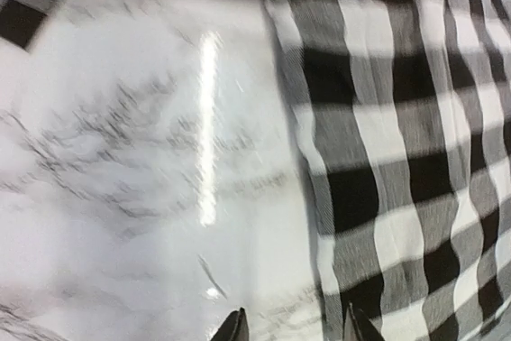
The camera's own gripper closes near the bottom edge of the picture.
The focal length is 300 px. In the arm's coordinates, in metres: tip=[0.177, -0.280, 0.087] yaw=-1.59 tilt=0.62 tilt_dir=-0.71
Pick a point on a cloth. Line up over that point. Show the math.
Cloth: at (417, 60)
Spot straight below the gripper: (239, 265)
Error right in the image ≈ 0.133 m
Error up in the image ≈ 0.136 m
Image right, in the arm's axes = (cos(yaw), sin(yaw)) = (cos(-1.59), sin(-1.59)) = (-0.019, -1.000)
Image up, in the arm's axes = (-sin(yaw), cos(yaw)) = (1.000, -0.019)
Move = error right × image right + error up × image up = 0.133 × (-0.019, -1.000) + 0.136 × (1.000, -0.019) = (0.133, -0.136) m
New position = tip + move = (0.177, -0.280) + (0.133, -0.136) = (0.310, -0.416) m
Length of the move = √(0.133² + (-0.136)²) = 0.190 m
Lined up already (within 0.02 m)? 0.190 ≥ 0.02, so no
